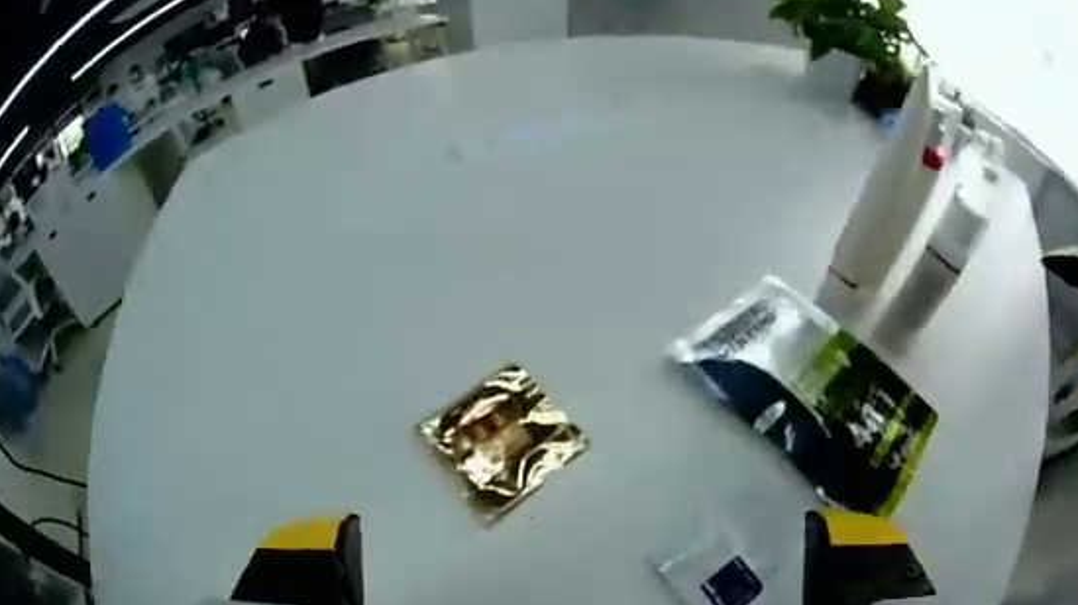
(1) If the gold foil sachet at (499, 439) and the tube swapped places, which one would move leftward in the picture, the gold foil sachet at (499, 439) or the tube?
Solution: the tube
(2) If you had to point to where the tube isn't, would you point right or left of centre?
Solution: left
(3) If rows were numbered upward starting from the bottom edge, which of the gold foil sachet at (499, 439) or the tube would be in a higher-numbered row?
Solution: the tube
